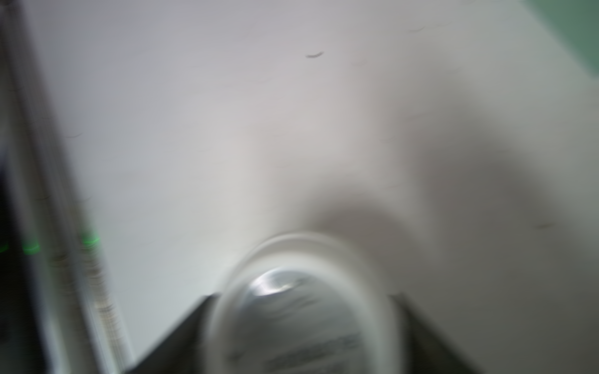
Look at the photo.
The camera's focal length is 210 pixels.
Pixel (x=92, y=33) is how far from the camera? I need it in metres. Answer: I'd estimate 0.192 m.
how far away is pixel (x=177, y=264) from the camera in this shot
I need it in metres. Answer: The camera is 0.150 m from pixel (x=177, y=264).
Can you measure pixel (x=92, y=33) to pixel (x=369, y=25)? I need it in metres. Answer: About 0.247 m.
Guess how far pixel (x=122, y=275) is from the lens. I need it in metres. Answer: The camera is 0.152 m from pixel (x=122, y=275).
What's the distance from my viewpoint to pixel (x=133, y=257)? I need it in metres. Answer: About 0.154 m.
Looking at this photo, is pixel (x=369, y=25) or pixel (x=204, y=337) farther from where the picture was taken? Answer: I'd go with pixel (x=369, y=25).
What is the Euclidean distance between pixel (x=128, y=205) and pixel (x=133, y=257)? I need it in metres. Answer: Estimated: 0.037 m.
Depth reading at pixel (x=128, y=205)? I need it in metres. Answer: Roughly 0.161 m.
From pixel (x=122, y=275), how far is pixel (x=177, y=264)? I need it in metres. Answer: Somewhere around 0.042 m.
